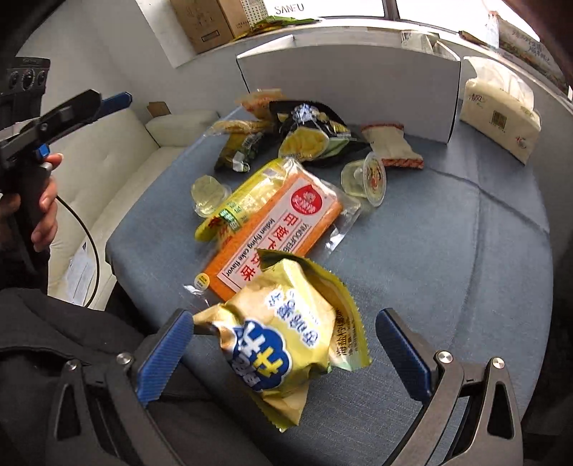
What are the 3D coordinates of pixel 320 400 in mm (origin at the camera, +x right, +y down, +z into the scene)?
(26, 105, 123)

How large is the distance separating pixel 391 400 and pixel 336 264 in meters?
0.114

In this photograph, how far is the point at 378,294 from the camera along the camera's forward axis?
0.491 feet

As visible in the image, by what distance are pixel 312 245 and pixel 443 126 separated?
22.6 cm

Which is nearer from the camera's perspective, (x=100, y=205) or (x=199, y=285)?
(x=199, y=285)

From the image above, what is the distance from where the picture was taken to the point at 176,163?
12.94 inches

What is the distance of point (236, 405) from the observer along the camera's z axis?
13.5 centimetres

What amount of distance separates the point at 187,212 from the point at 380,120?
0.896ft

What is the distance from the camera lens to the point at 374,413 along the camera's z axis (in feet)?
0.354

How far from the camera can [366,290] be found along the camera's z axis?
0.154 m

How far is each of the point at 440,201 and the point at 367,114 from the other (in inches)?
5.79

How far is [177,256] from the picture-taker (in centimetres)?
22.2

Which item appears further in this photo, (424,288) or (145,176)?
(145,176)

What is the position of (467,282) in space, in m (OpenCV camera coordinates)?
(0.148, 0.028, 0.129)

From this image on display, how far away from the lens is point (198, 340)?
0.169m

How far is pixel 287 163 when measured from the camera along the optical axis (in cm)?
20.4

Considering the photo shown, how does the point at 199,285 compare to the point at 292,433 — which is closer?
the point at 292,433

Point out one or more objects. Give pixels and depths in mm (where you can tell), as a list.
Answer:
- yellow bag (286, 340)
- blue cushion (447, 251): 146 mm
